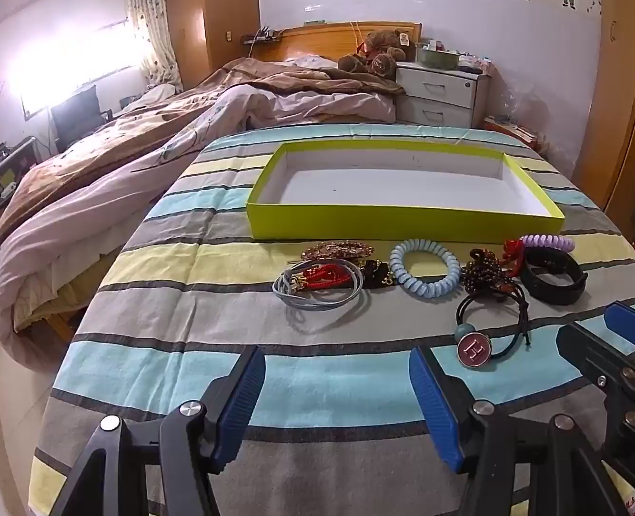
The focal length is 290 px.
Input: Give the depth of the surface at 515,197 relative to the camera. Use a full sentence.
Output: The camera sees the surface at 515,197 at a depth of 276 millimetres.
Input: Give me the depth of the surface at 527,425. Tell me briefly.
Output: The scene depth at the surface at 527,425 is 59 millimetres.
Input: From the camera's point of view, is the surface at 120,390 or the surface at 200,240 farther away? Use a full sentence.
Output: Of the surface at 200,240 and the surface at 120,390, the camera is farther from the surface at 200,240.
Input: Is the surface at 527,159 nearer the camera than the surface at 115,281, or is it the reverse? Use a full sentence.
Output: Looking at the surface at 527,159 and the surface at 115,281, the camera sits closer to the surface at 115,281.
